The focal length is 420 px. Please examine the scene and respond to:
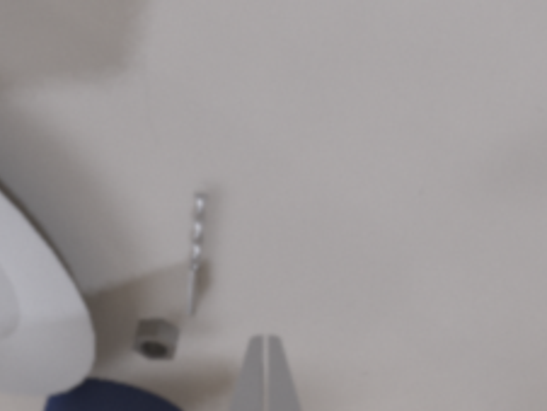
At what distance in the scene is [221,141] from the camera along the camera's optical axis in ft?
0.411

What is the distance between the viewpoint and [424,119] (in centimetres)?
12.2

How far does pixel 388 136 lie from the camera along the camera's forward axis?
0.126 metres

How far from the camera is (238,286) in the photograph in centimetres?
16.3

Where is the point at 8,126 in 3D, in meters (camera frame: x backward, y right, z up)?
(-0.118, -0.089, 0.026)

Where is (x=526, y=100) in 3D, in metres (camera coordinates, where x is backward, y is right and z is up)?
(-0.118, 0.084, 0.035)

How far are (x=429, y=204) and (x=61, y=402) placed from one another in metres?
0.215

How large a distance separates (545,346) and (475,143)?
0.169m

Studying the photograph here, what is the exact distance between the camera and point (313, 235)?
14.8 centimetres

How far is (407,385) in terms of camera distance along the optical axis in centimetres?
21.9

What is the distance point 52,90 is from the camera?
112 millimetres

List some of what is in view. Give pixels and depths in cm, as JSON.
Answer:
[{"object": "nut", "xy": [156, 332], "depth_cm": 16.8}]

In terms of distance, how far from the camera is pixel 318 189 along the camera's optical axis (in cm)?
13.7

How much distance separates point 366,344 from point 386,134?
4.37 inches
